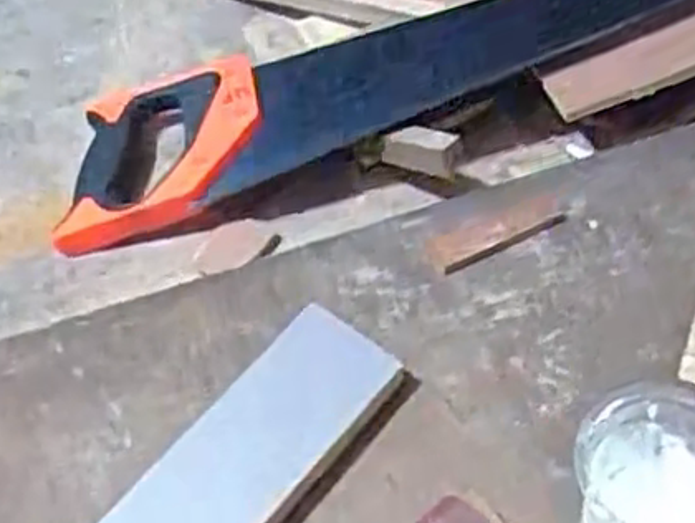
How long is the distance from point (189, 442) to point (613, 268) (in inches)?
9.83

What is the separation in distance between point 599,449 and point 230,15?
48.4cm

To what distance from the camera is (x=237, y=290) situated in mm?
597

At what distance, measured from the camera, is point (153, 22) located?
2.678 ft

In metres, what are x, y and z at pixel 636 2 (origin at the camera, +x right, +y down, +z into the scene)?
(0.184, -0.165, 0.660)

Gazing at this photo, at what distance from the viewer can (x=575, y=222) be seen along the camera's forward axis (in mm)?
606

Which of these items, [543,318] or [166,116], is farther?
[166,116]

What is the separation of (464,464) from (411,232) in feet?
0.478

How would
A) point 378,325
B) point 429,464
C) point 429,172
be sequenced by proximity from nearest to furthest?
point 429,464
point 378,325
point 429,172

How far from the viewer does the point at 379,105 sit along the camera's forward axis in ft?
2.230

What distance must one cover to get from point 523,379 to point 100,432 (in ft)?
0.733

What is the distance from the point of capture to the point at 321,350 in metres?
0.551

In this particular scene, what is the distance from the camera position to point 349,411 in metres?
0.533

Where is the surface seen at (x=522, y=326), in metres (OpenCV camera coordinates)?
(0.095, 0.036, 0.574)

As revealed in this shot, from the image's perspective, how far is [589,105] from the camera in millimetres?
668

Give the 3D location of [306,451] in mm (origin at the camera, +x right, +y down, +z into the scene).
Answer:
(-20, 93, 521)

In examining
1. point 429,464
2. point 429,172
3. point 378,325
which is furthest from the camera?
point 429,172

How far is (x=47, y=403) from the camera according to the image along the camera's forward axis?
1.846 ft

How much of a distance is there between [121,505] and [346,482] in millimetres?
109

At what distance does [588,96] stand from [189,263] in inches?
10.98

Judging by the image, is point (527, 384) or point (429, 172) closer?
point (527, 384)

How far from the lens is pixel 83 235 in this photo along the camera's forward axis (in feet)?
2.234

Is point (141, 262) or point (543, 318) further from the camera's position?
point (141, 262)
